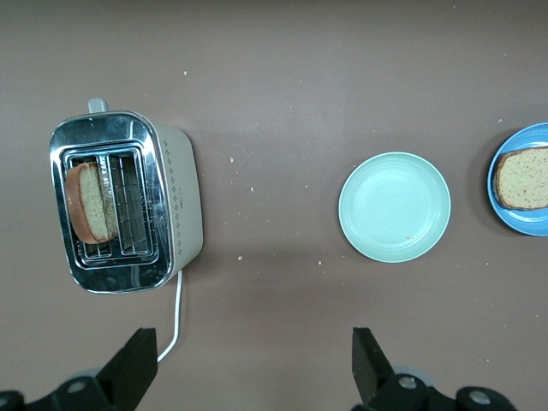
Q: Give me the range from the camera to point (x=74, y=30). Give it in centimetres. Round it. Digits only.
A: 60
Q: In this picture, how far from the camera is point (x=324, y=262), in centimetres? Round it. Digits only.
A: 63
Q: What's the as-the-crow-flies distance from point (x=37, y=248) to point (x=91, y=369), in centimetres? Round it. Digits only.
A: 27
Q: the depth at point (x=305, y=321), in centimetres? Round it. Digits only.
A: 64
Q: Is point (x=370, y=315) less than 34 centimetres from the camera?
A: Nope.
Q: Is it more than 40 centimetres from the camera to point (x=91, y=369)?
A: Yep.
